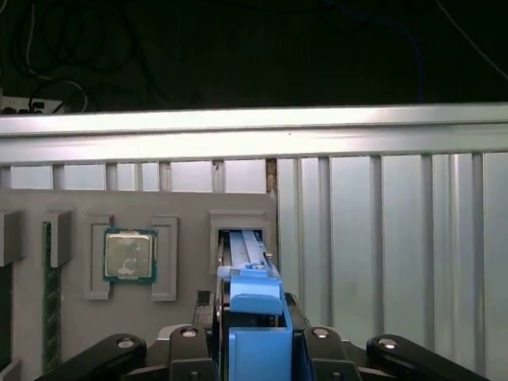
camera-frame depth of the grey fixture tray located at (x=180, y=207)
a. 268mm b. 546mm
a
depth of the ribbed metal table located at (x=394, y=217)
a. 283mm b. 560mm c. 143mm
a
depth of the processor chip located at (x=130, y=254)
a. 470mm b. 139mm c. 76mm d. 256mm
d
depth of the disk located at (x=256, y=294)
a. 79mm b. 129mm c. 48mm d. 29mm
b
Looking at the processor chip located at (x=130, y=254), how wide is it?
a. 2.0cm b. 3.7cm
b
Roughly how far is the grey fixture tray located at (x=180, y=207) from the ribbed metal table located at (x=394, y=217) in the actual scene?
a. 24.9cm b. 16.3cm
b
